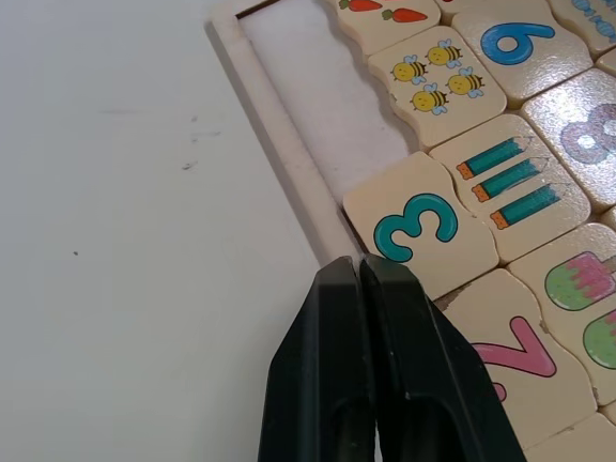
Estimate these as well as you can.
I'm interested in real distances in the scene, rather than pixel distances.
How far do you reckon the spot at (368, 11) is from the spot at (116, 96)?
3.4 in
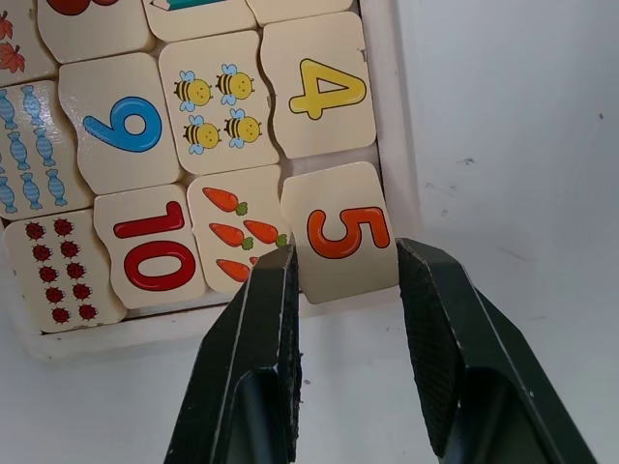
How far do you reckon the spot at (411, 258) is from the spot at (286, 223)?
1.5 in
